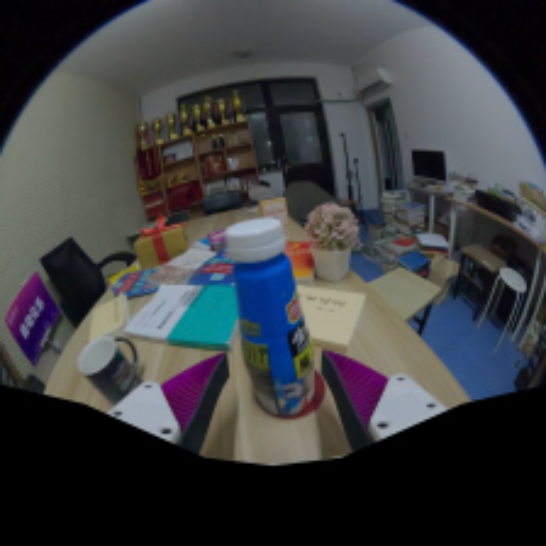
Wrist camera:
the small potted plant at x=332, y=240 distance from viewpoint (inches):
16
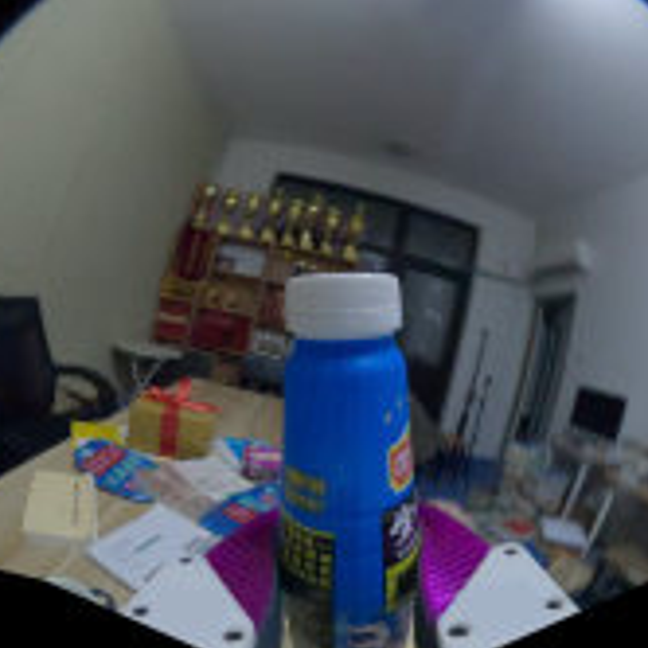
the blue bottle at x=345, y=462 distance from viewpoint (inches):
3
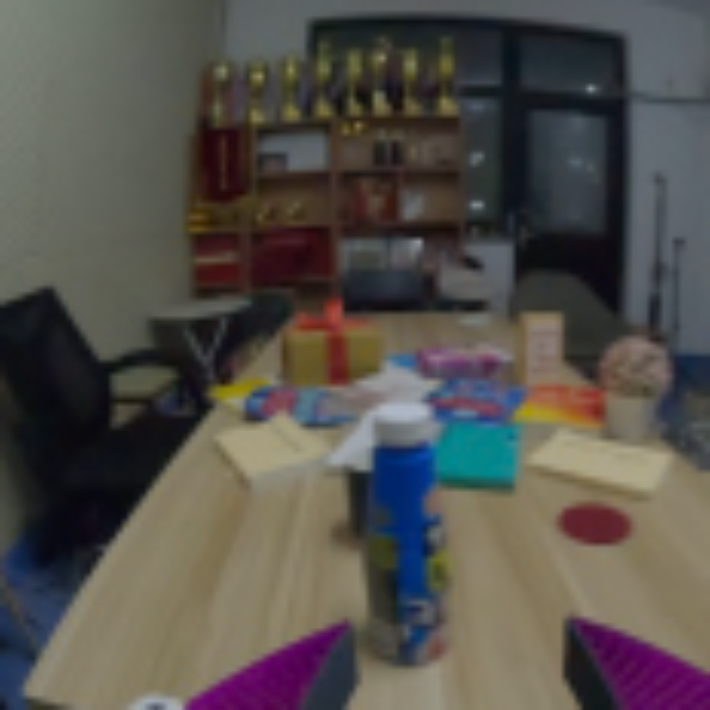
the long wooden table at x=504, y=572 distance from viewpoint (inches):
20
